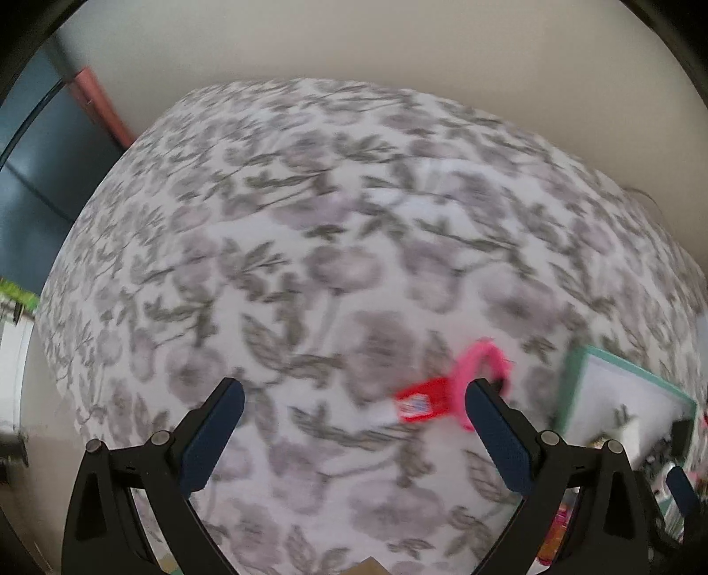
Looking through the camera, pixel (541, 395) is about 17.9 centimetres away.
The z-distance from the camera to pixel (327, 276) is 23.1 centimetres.
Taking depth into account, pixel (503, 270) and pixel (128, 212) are 51.6 centimetres apart.
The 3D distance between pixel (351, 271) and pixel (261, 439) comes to 16.0 centimetres.
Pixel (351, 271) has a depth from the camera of 23.0 centimetres.
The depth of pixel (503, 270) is 20.3 centimetres.
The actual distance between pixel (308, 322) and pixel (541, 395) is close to 20.8 centimetres.
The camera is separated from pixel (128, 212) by 30.9 centimetres.
